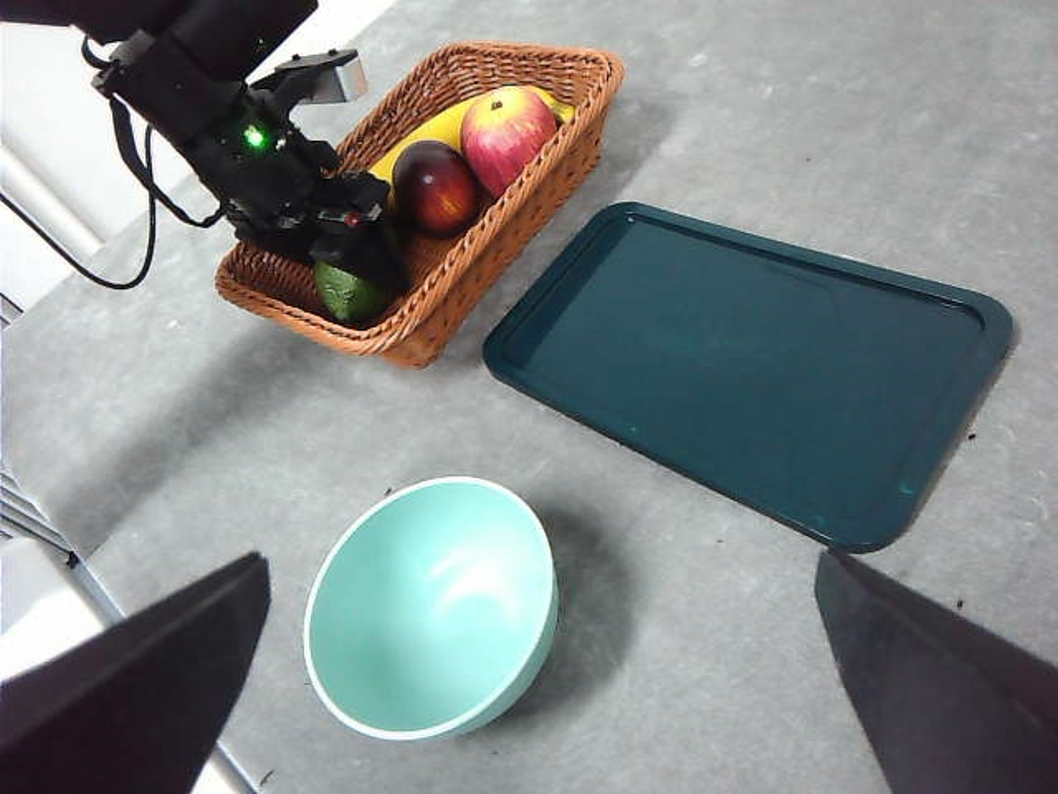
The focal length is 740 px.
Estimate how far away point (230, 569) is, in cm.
11.3
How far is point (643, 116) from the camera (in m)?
0.592
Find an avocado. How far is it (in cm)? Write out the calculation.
Pixel: (349, 290)
Endpoints: (316, 286), (379, 312)
Size in the image = √((379 - 316)² + (312 - 286)²) = 68 px
True size ≈ 4.4 cm
Distance from the camera = focal length · true size / size in the image = 740 · 4.4 / 68 = 47.9 cm
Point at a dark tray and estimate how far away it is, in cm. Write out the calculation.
Pixel: (744, 366)
Endpoints: (562, 251), (958, 446)
Size in the image = √((958 - 562)² + (446 - 251)²) = 441 px
True size ≈ 27.2 cm
Distance from the camera = focal length · true size / size in the image = 740 · 27.2 / 441 = 45.6 cm
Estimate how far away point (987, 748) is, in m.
0.082
